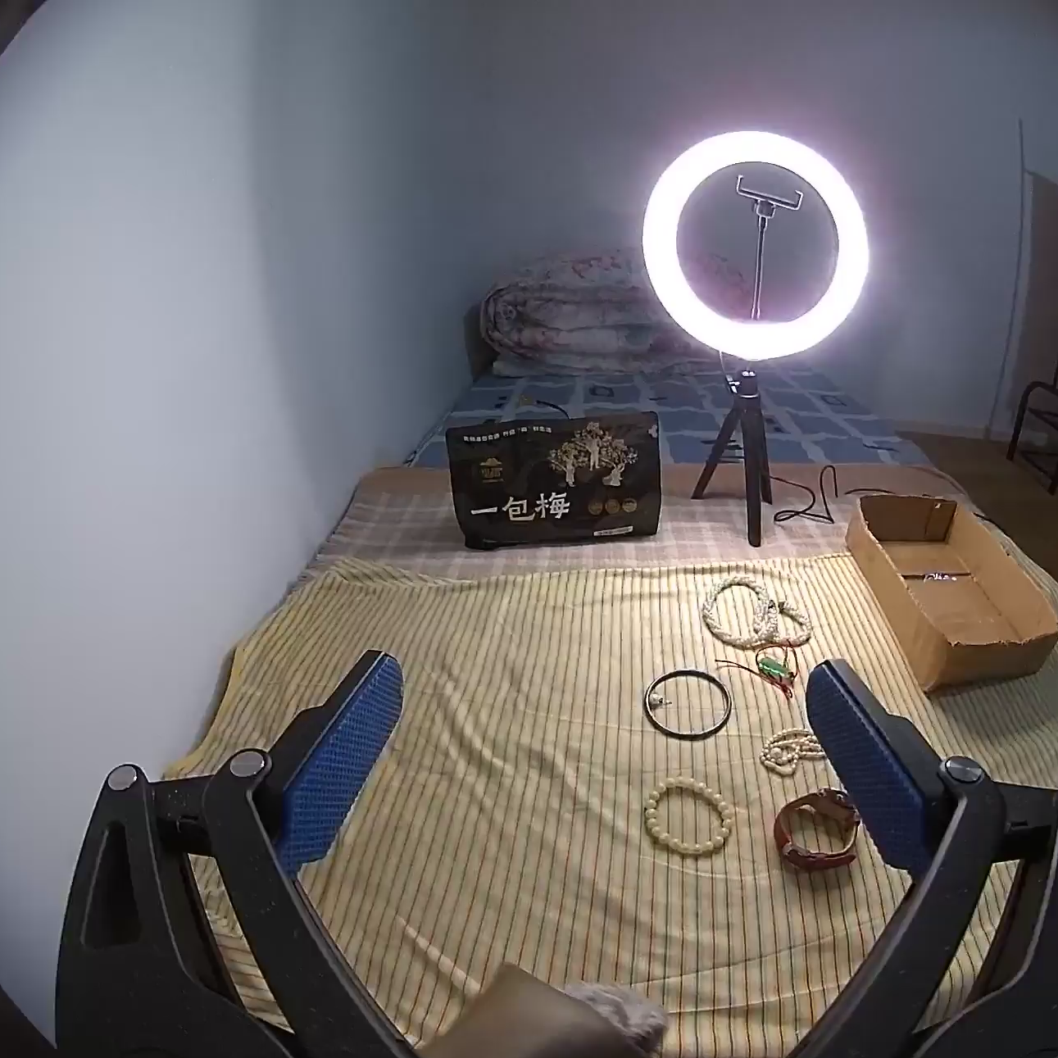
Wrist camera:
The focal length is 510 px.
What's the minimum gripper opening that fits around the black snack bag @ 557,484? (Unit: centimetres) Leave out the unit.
14.4
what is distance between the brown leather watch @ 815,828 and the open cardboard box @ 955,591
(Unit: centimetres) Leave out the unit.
34.6
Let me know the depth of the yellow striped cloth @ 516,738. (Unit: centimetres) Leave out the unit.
35.2
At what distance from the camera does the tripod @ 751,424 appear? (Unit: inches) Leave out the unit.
22.4
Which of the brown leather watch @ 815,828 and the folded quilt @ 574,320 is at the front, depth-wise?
brown leather watch
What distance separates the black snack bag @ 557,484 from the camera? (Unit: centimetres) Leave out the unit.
56.2
